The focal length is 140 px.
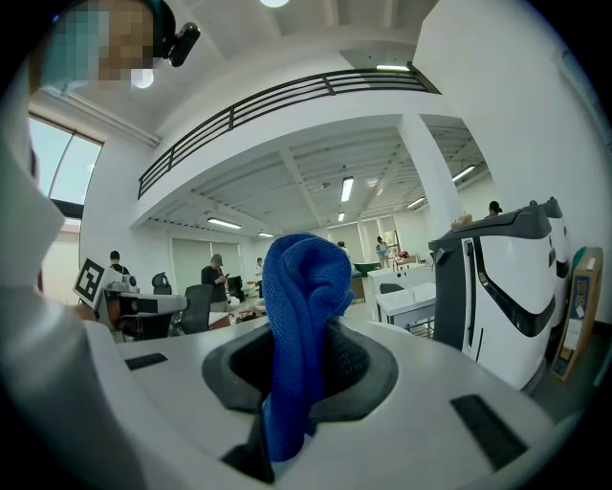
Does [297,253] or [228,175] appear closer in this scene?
[297,253]

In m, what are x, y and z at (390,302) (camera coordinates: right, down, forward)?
(0.825, 0.576, 1.202)

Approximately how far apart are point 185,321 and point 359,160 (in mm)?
3335

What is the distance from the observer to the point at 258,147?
141.5 cm

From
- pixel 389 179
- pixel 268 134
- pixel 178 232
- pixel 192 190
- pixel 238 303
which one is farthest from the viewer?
pixel 238 303

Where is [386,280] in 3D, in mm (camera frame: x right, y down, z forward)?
(2014, 934, 3184)

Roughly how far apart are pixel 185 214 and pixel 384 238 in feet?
21.786

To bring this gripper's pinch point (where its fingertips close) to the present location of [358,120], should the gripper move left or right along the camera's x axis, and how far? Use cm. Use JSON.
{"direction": "right", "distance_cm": 57.2}

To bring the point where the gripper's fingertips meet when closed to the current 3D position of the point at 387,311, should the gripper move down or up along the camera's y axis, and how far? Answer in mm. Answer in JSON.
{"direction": "down", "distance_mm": 538}

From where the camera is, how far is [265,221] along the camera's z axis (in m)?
5.008

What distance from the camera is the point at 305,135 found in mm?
1365

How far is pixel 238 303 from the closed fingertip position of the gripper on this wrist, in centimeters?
547.3

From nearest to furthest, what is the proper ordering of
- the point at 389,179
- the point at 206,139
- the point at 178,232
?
the point at 206,139, the point at 389,179, the point at 178,232

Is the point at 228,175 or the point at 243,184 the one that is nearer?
the point at 228,175

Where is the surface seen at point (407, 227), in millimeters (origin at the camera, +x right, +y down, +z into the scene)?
(4136, -615, 5029)

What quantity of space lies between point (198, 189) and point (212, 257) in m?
1.312

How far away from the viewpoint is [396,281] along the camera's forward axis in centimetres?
312.3

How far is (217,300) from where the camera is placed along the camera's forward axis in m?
2.178

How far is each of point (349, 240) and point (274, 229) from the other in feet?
9.960

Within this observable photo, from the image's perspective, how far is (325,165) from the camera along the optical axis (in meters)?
2.404

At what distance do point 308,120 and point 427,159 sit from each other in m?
1.273

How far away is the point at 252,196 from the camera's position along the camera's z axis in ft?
9.977

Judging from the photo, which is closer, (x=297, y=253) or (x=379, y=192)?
(x=297, y=253)

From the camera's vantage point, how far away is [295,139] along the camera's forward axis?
55.06 inches

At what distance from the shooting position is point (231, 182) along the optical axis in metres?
2.350

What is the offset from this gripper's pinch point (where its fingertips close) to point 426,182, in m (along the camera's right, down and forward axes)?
(1.229, -0.655, 1.012)

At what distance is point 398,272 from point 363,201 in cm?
266.9
